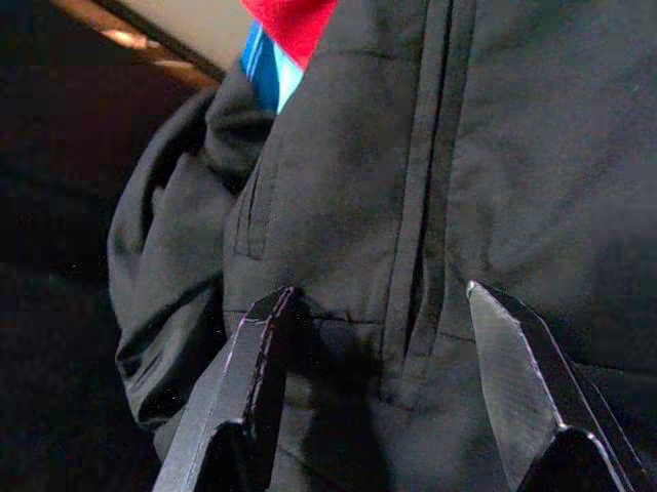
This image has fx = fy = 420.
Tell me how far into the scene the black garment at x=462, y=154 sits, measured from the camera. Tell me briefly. Around 108 mm.
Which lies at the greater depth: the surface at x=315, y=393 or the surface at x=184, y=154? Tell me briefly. Probably the surface at x=184, y=154.
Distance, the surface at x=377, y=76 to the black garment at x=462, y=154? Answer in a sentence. I'd say 31 mm.
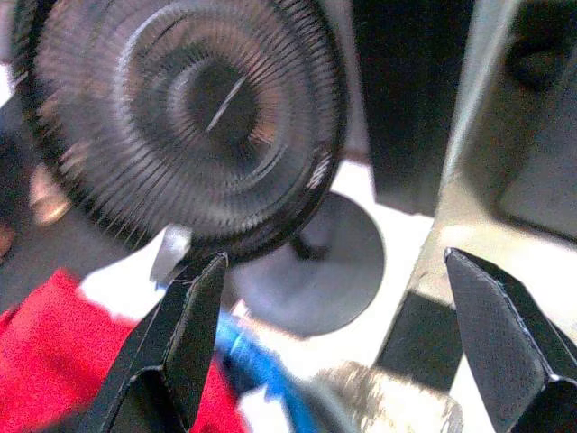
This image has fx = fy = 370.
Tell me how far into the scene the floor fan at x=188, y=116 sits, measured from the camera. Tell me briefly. Around 377 mm.
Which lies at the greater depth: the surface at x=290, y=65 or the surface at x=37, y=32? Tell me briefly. Probably the surface at x=290, y=65.
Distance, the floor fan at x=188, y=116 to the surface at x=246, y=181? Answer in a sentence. I'd say 93 mm.
